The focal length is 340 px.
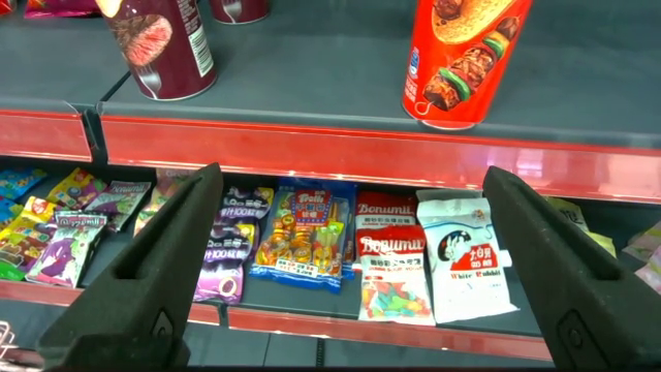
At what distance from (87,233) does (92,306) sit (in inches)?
28.20

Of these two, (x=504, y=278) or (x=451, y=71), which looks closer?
(x=451, y=71)

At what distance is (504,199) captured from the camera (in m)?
0.115

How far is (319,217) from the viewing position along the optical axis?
0.639m

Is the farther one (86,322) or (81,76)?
(81,76)

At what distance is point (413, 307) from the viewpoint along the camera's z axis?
0.565 meters

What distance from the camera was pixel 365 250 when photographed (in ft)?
1.968

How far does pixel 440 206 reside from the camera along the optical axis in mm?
615

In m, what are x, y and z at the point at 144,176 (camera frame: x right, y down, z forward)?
(-0.414, -0.037, 0.760)

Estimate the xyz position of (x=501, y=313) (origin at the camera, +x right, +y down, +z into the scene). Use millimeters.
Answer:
(283, 199, 561)

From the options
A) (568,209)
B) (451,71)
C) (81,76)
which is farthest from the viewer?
(568,209)

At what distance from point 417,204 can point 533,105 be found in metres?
0.416

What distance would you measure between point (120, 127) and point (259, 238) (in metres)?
0.396

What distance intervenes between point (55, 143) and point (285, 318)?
0.411m

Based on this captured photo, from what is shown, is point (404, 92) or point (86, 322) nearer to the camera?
point (86, 322)

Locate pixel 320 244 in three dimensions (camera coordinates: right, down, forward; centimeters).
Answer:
(-1.6, 9.2, 60.8)

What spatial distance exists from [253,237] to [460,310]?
381 mm

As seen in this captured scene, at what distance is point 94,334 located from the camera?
2.63 inches

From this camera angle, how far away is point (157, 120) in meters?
0.268

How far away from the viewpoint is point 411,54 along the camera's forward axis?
23.5cm

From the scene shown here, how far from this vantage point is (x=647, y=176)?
0.779 ft

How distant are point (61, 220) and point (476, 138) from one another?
0.770m

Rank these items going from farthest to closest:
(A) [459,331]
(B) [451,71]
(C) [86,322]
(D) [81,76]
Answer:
(A) [459,331] → (D) [81,76] → (B) [451,71] → (C) [86,322]
